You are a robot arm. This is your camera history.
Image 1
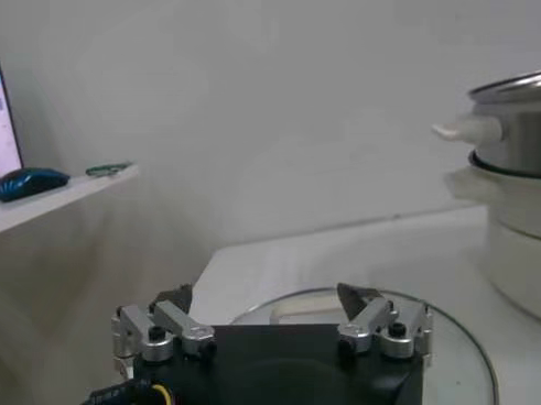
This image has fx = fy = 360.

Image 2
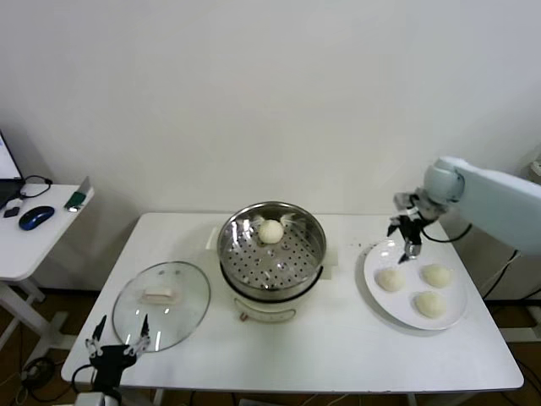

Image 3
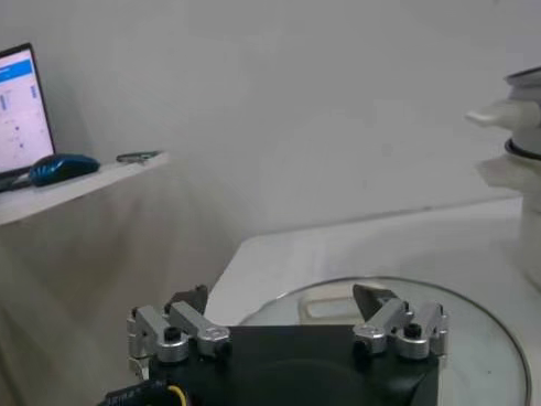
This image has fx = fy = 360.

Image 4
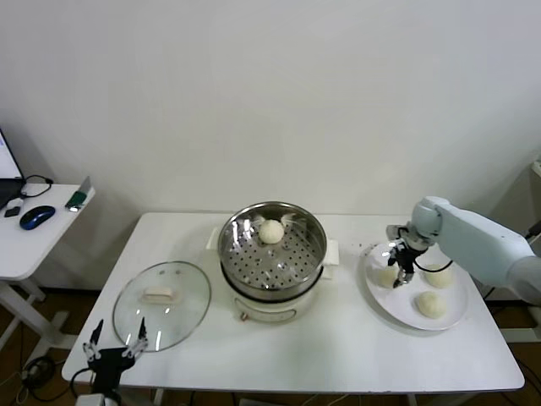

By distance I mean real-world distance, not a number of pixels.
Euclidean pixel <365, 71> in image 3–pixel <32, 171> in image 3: 55 cm
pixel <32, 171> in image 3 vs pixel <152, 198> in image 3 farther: pixel <152, 198> in image 3
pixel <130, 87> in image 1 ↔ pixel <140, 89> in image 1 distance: 2 cm
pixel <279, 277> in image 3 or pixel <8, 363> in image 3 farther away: pixel <8, 363> in image 3
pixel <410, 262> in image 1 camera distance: 52 cm
